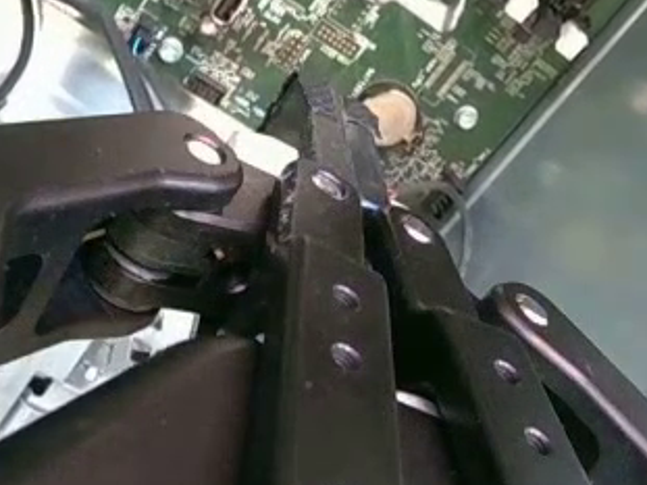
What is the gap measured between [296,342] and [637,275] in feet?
0.490

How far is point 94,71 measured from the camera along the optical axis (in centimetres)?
27.6

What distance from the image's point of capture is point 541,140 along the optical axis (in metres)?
0.273

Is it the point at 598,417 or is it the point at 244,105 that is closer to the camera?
the point at 598,417

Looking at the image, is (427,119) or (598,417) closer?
(598,417)

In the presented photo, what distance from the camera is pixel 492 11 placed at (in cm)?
26.4

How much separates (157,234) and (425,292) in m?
0.036

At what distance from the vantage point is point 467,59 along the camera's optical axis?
272mm

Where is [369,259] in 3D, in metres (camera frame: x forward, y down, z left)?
(0.123, 0.002, -0.007)

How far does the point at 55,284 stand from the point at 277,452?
43 millimetres

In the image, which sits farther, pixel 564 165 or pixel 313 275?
pixel 564 165

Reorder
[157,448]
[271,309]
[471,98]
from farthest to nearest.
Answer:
[471,98], [271,309], [157,448]

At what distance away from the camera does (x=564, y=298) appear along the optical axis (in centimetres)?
22.6

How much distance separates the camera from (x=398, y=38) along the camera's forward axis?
26.6 cm

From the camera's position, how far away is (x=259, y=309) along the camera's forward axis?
3.79 inches

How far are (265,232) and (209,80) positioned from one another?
16.2 centimetres

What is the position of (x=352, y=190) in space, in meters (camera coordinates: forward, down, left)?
(0.126, -0.008, -0.004)

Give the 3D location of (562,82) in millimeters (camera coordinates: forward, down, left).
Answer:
(276, -53, -79)

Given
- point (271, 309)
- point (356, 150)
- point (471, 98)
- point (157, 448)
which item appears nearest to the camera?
point (157, 448)

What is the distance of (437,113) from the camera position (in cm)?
28.1

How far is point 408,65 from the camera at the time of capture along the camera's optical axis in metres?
0.271

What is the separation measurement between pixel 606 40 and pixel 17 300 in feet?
0.740

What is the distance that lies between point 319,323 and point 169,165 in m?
0.032
